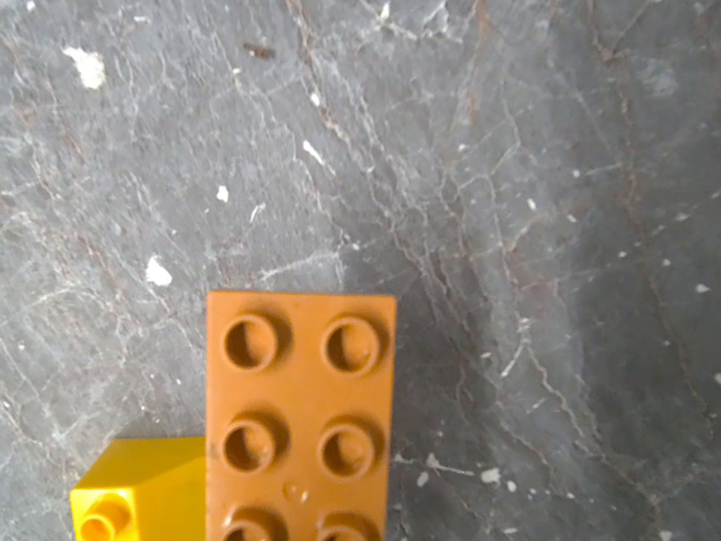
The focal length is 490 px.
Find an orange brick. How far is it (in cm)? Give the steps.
Pixel: (299, 354)
Endpoints: (207, 482), (387, 486)
Span in the image = sqrt((387 - 207)^2 + (486 - 482)^2) = 180 px
Actual span ≈ 3.0 cm
Depth = focal length * actual span / span in the image = 490 * 3.0 / 180 = 8.2 cm
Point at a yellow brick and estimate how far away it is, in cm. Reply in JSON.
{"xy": [139, 496], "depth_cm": 12.0}
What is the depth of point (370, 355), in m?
0.08
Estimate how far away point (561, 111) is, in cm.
12.2
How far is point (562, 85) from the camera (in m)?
0.12
